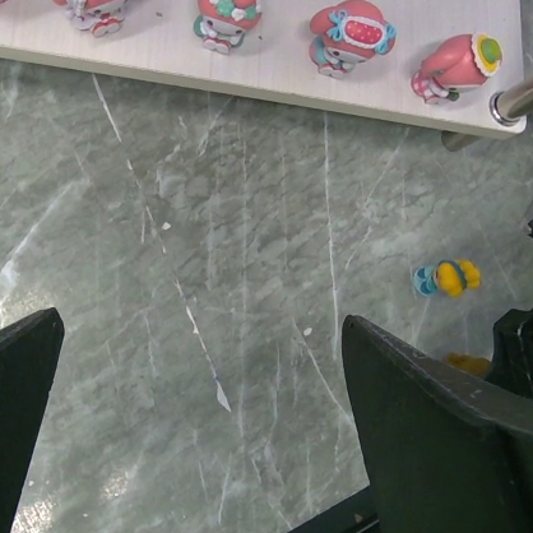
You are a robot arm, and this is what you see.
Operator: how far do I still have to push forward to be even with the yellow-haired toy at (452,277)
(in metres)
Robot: The yellow-haired toy at (452,277) is 0.16 m ahead.
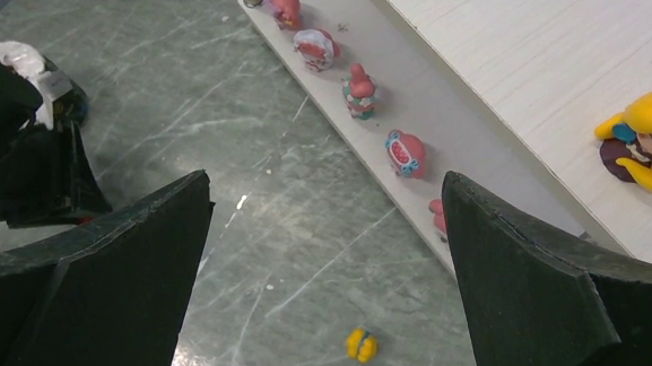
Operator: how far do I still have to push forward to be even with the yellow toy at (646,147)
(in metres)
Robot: The yellow toy at (646,147) is 0.03 m ahead.
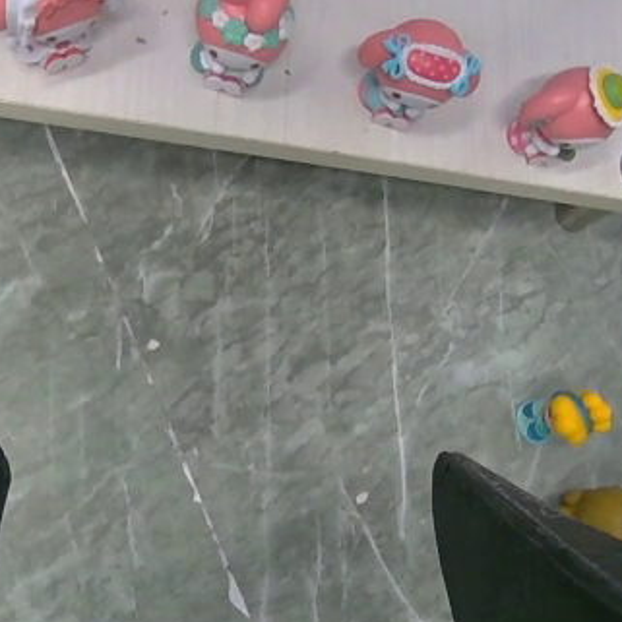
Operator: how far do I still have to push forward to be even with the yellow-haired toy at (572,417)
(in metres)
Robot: The yellow-haired toy at (572,417) is 0.16 m ahead.
